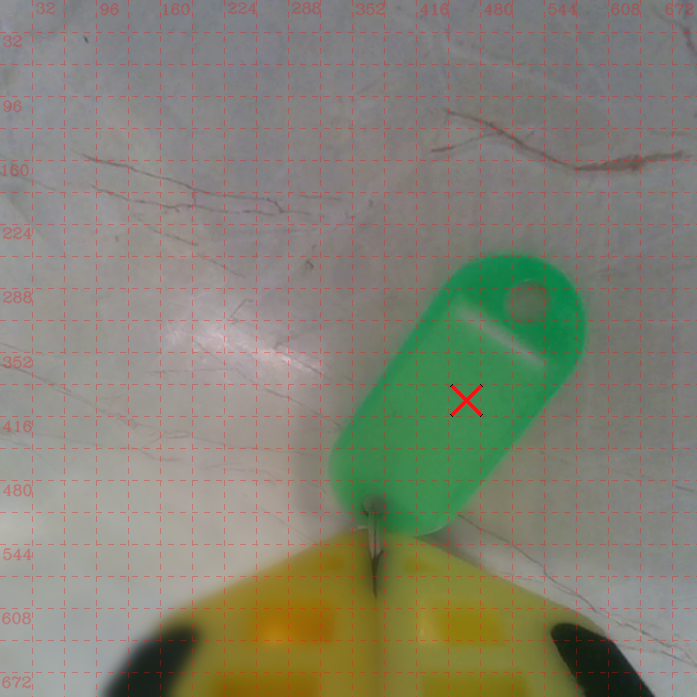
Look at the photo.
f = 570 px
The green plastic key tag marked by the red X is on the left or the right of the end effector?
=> Right
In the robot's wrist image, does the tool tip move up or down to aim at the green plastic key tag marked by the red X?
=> Up
